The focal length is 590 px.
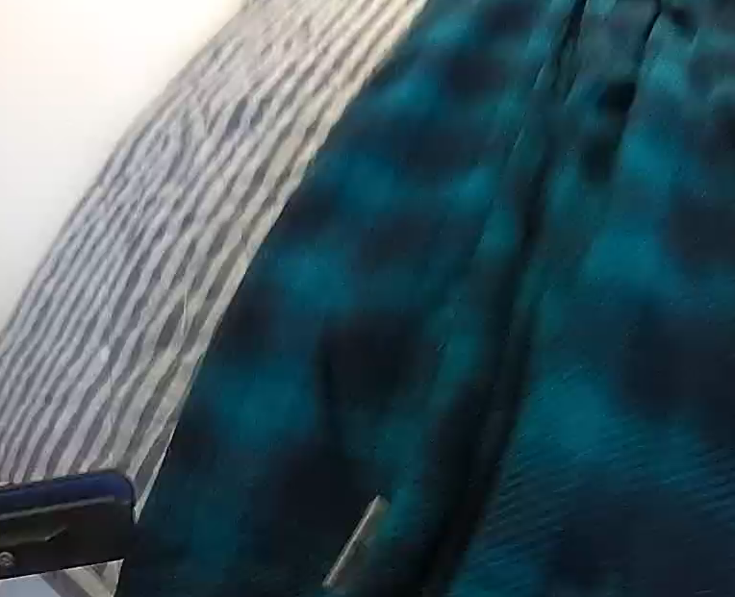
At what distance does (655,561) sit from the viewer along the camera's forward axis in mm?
108

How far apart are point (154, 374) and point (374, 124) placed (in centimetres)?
16.3

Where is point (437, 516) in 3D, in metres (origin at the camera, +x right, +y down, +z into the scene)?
(0.017, 0.050, 0.133)

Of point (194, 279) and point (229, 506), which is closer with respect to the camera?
point (229, 506)

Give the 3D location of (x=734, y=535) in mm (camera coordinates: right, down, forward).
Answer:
(81, 43, 104)

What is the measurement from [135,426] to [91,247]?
0.685ft

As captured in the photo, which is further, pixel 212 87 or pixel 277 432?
pixel 212 87

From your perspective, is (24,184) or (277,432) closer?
(277,432)

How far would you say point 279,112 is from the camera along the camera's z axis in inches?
15.81

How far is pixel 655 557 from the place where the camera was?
109mm

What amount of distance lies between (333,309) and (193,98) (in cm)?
40.9

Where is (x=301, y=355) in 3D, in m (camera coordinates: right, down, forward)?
(-0.019, 0.017, 0.176)

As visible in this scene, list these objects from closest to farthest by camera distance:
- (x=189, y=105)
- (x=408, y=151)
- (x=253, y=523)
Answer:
(x=253, y=523) < (x=408, y=151) < (x=189, y=105)

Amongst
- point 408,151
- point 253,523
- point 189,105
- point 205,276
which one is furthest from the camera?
point 189,105

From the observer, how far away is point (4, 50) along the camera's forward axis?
0.493 m

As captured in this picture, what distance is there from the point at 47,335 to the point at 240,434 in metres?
0.279

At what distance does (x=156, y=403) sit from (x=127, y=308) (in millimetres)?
89

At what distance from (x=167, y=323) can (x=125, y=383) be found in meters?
0.039

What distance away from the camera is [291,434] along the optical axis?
16.1cm

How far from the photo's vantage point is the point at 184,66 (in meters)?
0.659

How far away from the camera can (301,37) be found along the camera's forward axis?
49.1 centimetres

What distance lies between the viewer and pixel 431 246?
0.181 m

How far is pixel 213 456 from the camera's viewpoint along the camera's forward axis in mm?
172
